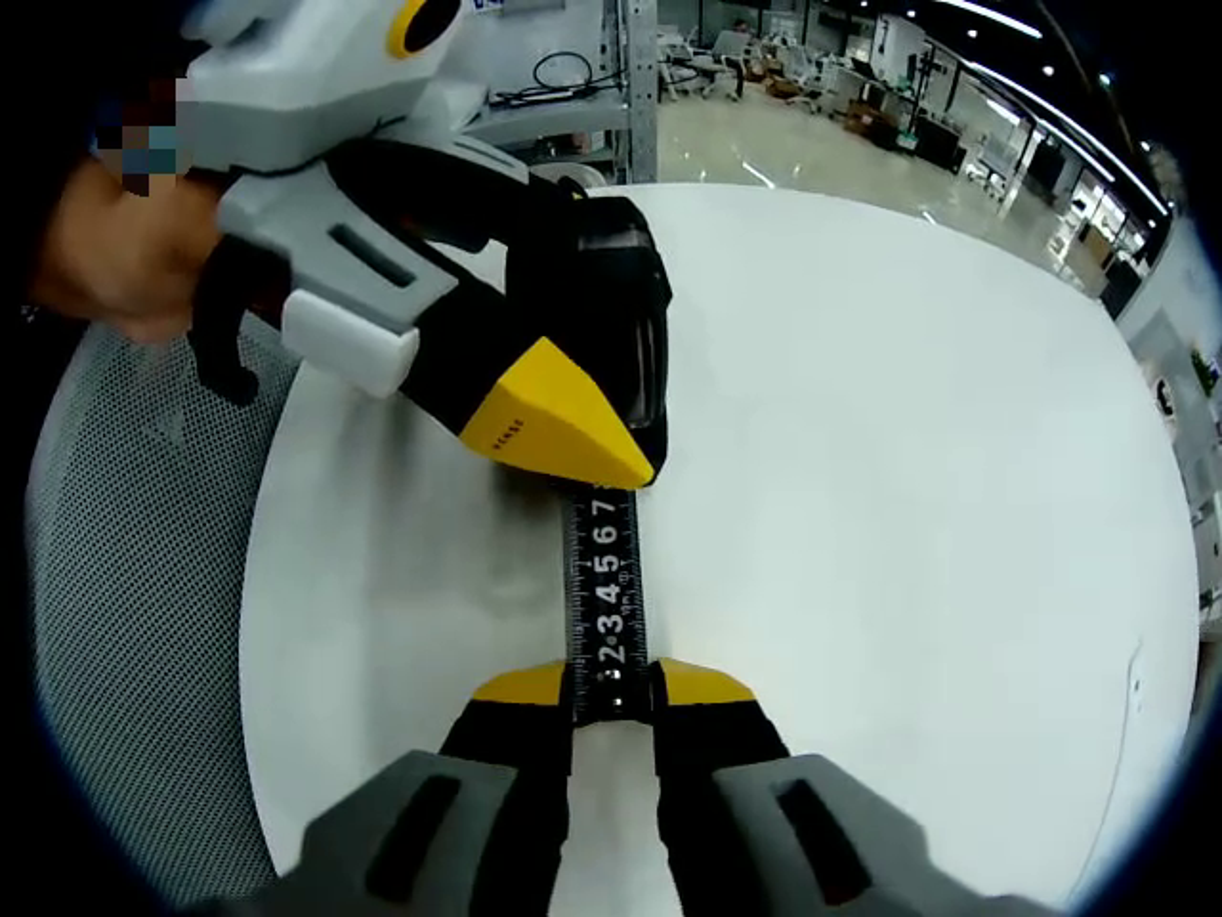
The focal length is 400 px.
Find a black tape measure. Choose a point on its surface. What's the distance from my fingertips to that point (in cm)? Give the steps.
Where the fingertips would meet: pixel (628, 657), depth: about 12.5 cm
Black tape measure: pixel (608, 654), depth: about 11.0 cm
Forward = object depth - fingertip depth = 11.0 - 12.5 = -1.5 cm
Right of the fingertips: about -0.6 cm
Down from the fingertips: about -0.9 cm
Straight-line distance = sqrt(forward^2 + right^2 + down^2) = sqrt((-1.5)^2 + (-0.6)^2 + (-0.9)^2) = 1.8 cm
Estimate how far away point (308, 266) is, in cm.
5.8
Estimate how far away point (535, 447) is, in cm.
9.6
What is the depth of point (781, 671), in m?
0.120
